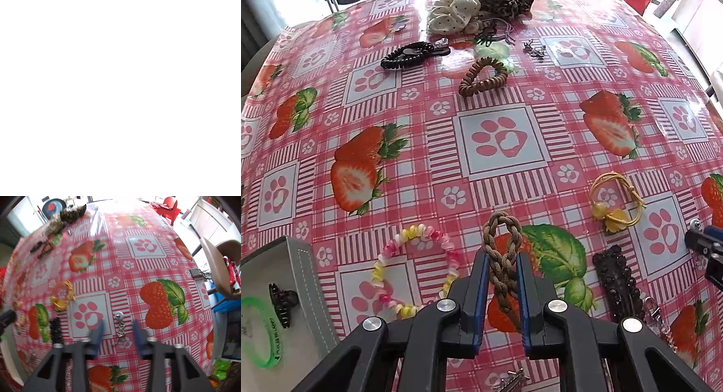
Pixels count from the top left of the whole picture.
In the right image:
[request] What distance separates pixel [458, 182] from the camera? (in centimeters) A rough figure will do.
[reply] Close to 20 centimeters.
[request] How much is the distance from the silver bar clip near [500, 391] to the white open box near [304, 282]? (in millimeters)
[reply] Estimated: 175 millimeters.
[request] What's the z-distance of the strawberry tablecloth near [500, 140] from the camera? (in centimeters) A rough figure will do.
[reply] Maybe 21 centimeters.
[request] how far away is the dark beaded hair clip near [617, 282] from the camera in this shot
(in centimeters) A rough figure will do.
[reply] 16 centimeters, roughly.
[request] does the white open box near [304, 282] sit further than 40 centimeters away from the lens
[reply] no
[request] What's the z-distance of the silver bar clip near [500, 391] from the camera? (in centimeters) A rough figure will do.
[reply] It's 14 centimeters away.
